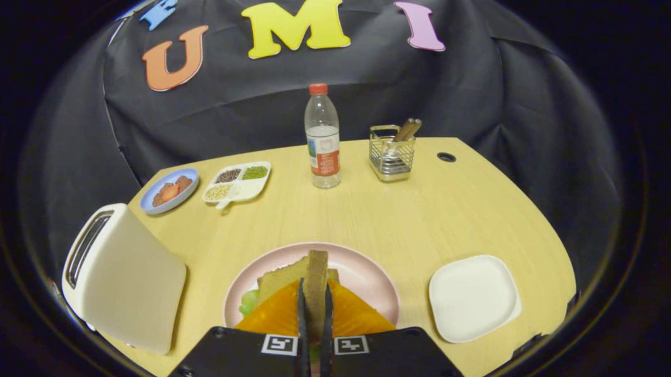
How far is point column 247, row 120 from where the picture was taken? Point column 247, row 120 sits about 644 mm away.
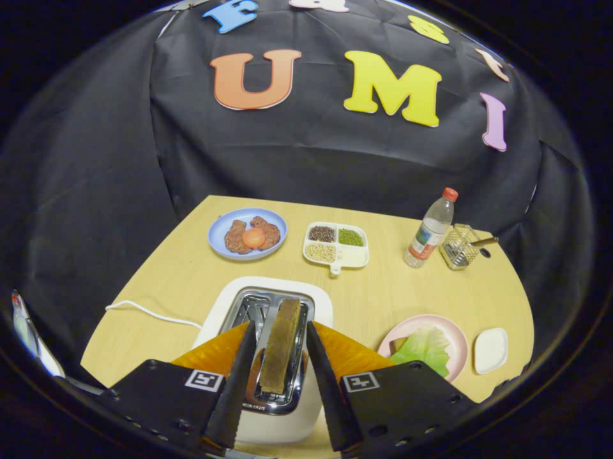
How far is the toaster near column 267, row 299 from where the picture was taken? The toaster near column 267, row 299 sits about 197 mm away.
